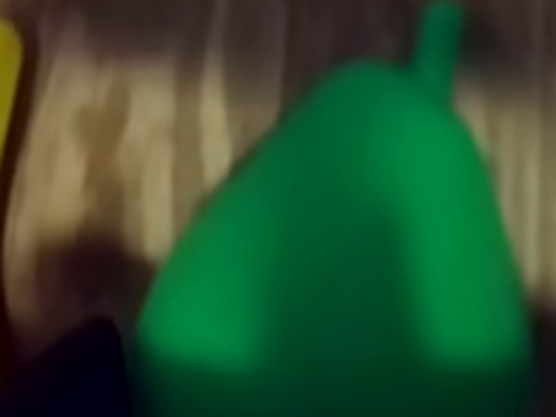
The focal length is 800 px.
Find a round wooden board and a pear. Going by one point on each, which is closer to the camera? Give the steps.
Round wooden board: at (300, 27), depth ≈ 15.3 cm
Pear: at (343, 317), depth ≈ 11.2 cm
Compare the depths: 11.2 < 15.3
Answer: pear
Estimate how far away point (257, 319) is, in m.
0.111
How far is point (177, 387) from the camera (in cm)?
11.4
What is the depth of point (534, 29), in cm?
14.6
